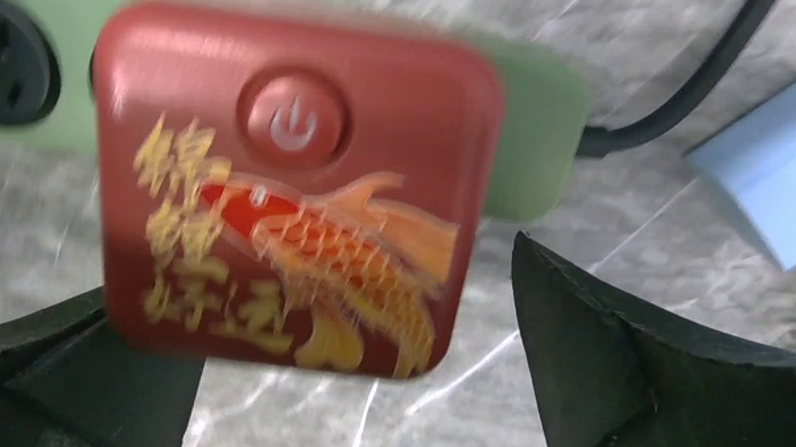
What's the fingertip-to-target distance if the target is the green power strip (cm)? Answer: 9.9 centimetres
